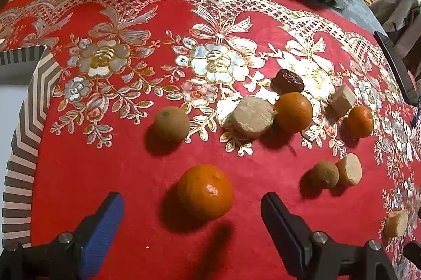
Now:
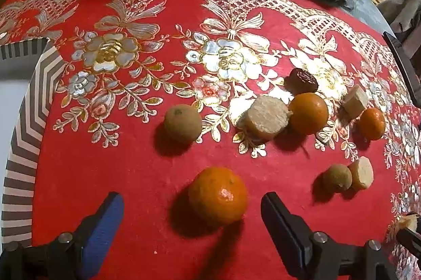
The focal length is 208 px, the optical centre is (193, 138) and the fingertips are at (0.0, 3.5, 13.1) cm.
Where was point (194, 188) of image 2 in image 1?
[182, 184]
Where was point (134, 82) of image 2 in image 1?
[126, 86]
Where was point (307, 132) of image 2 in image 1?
[293, 130]
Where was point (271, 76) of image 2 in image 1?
[258, 77]
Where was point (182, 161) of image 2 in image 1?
[171, 160]
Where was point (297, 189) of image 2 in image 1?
[283, 186]
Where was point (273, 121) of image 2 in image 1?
[258, 120]
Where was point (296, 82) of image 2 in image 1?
[282, 83]
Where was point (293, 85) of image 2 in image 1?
[279, 85]
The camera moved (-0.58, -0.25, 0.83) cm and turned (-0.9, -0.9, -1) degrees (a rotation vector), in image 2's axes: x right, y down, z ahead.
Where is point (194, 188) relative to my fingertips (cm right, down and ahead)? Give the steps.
Match in image 1: (182, 184)
Lens distortion: small
Without the rotation = (182, 184) rotated by (0.9, 0.9, 1) degrees = (185, 180)
Parallax in x = 185 - 194 = -9 px, too small to triangulate
Depth by eye ~ 11.3 cm
Right of the camera = (x - centre x) * depth / focal length = (194 - 193) * 11.3 / 208 = 0.1 cm
Down from the camera = (y - centre y) * depth / focal length = (188 - 138) * 11.3 / 208 = 2.7 cm
Offset = (right, down, depth) - fingertips = (0.1, 2.7, 11.3) - (0.0, 3.5, 13.1) = (0.1, -0.8, -1.8) cm
Between the fingers? maybe
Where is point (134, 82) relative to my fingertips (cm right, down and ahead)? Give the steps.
Match in image 1: (126, 86)
Lens distortion: small
Without the rotation = (126, 86) rotated by (0.9, 0.9, 1) degrees = (130, 82)
Parallax in x = 130 - 134 = -4 px, too small to triangulate
Depth by eye ~ 15.6 cm
Right of the camera ~ -4.7 cm
Down from the camera ~ -4.5 cm
Offset = (right, down, depth) - fingertips = (-4.7, -4.5, 15.6) - (0.0, 3.5, 13.1) = (-4.7, -8.0, 2.5) cm
Between the fingers? no
